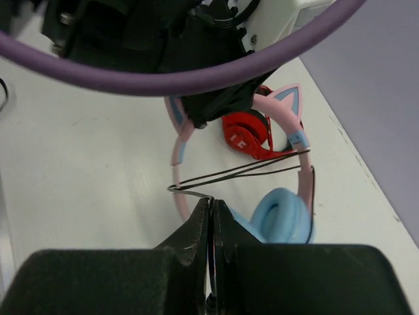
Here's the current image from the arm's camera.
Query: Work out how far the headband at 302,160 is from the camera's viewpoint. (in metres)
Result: That's 0.32 metres.
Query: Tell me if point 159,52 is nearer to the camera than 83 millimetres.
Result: No.
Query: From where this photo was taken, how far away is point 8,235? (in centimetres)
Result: It's roughly 35 centimetres from the lens.
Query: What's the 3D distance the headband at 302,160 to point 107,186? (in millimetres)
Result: ~301 millimetres
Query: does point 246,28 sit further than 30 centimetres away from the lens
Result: No.
